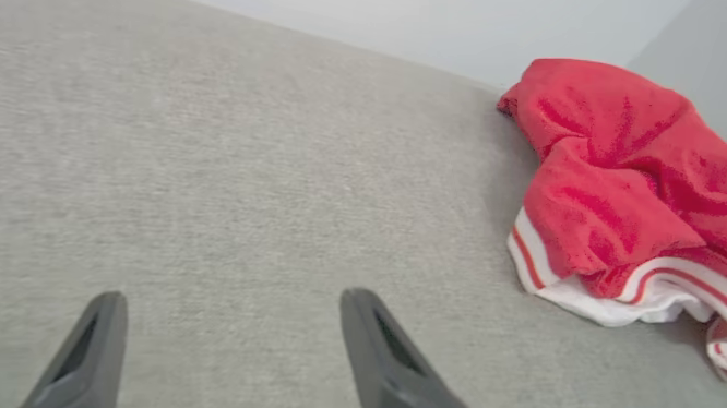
**Question:** Which is closest to the camera between the point at (7,129) and the point at (614,11)?
A: the point at (7,129)
B: the point at (614,11)
**Answer:** A

**Question:** Between the point at (414,241) and the point at (238,338), which is further from where the shot was taken?
A: the point at (414,241)
B: the point at (238,338)
**Answer:** A

**Question:** How far away does the point at (164,7) sit from the point where this was shot?
A: 30.8 cm
B: 53.6 cm
**Answer:** A

**Question:** Checking: how far is the point at (616,87) from my camera right now?
A: 75.4 cm
B: 38.6 cm
**Answer:** B

**Question:** Let me know the depth of the point at (371,393).
A: 8.6 cm
B: 16.9 cm
**Answer:** A

**Question:** distance the point at (238,338) and the point at (414,241)
A: 11.0 cm
B: 43.0 cm
C: 21.8 cm
D: 85.1 cm
**Answer:** A

**Question:** What is the direct line distance between the point at (614,11) and the point at (616,87)?
A: 24.5 cm
B: 38.3 cm
C: 93.5 cm
D: 59.8 cm
**Answer:** B

